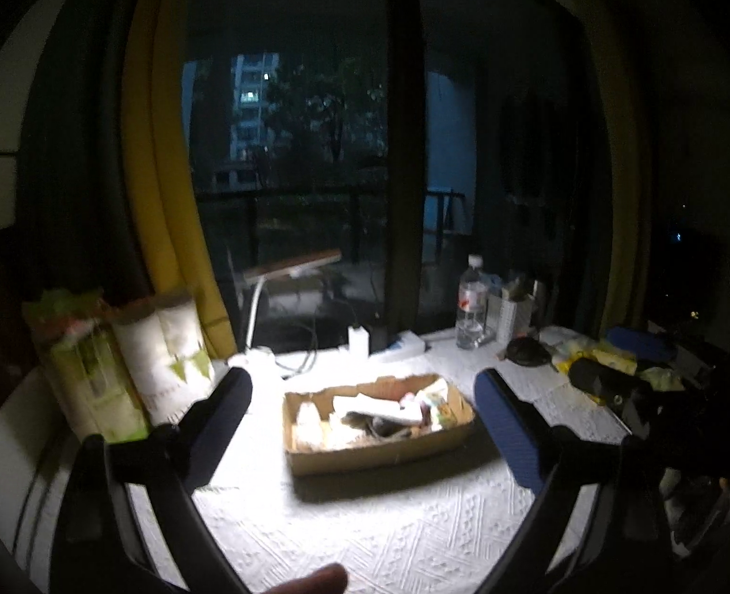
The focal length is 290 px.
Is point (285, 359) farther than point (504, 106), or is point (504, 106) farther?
point (504, 106)

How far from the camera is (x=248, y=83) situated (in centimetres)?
49.0

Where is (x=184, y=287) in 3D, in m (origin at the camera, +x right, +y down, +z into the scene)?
(-0.278, -0.014, 0.387)

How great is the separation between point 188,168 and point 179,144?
0.166 feet

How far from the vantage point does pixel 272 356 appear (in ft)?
1.67

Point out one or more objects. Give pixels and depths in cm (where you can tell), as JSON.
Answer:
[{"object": "shallow cardboard box", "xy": [315, 460], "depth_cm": 31.7}, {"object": "water bottle", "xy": [472, 308]}, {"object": "dark pouch", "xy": [529, 351], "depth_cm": 57.0}]

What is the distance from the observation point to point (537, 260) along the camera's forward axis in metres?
0.97

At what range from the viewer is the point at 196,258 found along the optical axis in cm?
47.6

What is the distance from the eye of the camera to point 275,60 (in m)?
0.49

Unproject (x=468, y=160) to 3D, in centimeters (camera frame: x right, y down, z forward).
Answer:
(29.7, -38.6, 72.5)

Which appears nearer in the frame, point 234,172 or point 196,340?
point 196,340

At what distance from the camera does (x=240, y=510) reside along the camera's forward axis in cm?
26.6

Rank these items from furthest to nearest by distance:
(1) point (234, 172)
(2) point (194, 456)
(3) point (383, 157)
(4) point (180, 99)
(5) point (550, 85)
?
(5) point (550, 85) → (3) point (383, 157) → (1) point (234, 172) → (4) point (180, 99) → (2) point (194, 456)

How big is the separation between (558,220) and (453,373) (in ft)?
2.80

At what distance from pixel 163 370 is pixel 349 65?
0.76 metres

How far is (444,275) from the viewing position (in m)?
0.81

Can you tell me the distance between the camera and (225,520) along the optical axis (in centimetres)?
24.5

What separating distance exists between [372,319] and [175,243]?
0.43 metres
